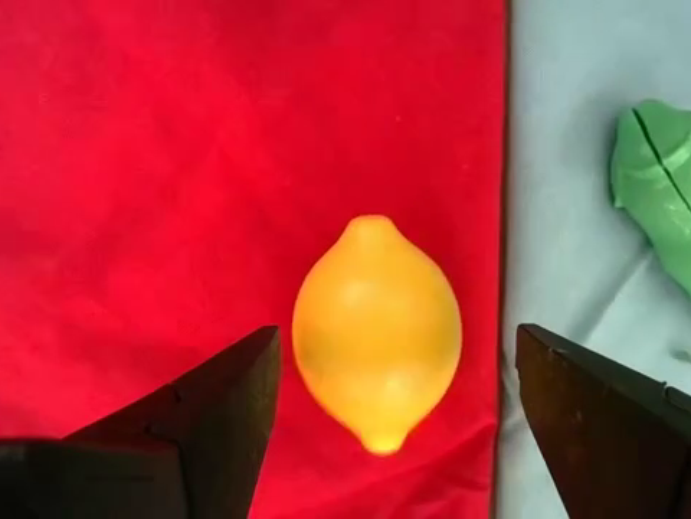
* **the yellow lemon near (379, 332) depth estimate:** 10.5 centimeters
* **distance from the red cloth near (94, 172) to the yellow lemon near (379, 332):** 8.7 centimeters
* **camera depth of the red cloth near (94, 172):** 12.4 centimeters
